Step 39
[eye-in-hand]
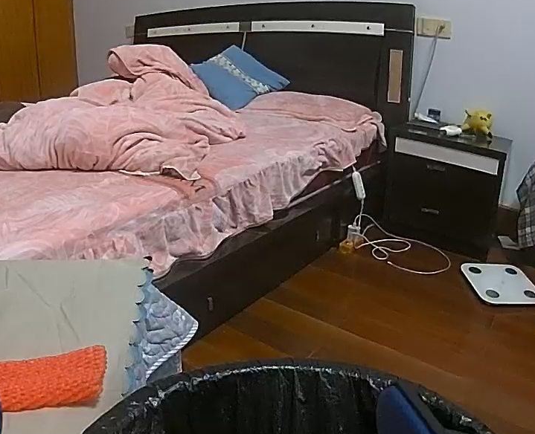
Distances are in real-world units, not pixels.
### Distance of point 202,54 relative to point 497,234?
A string stretched from point 497,234 to point 202,54 would measure 6.4 feet.

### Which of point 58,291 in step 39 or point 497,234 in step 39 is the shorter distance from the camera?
Comparing point 58,291 in step 39 with point 497,234 in step 39, the nearer to the camera is point 58,291 in step 39.

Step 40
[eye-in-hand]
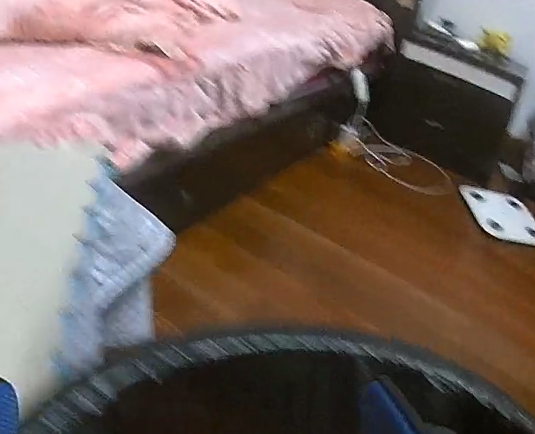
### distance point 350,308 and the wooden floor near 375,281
The wooden floor near 375,281 lies at a distance from point 350,308 of about 0.4 feet.

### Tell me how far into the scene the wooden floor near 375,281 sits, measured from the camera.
The wooden floor near 375,281 lies at roughly 3.6 feet from the camera.

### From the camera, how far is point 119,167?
Point 119,167 is at a depth of 2.9 feet.

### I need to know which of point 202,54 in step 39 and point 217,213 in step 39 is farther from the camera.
Comparing point 202,54 in step 39 with point 217,213 in step 39, the object at greater depth is point 202,54 in step 39.

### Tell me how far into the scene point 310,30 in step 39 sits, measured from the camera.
The z-distance from the camera to point 310,30 in step 39 is 7.4 feet.

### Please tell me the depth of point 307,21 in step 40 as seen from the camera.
The range from the camera to point 307,21 in step 40 is 4.8 feet.

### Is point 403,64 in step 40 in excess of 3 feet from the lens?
Yes.

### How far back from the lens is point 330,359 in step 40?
The z-distance from the camera to point 330,359 in step 40 is 0.8 feet.

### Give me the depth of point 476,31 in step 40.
The scene depth at point 476,31 in step 40 is 5.7 feet.

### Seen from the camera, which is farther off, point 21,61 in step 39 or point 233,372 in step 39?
Looking at point 21,61 in step 39 and point 233,372 in step 39, the one further back is point 21,61 in step 39.

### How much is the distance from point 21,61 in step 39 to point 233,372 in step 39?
Point 21,61 in step 39 and point 233,372 in step 39 sit about 11.7 feet from each other.

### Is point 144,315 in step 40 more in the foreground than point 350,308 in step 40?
Yes.

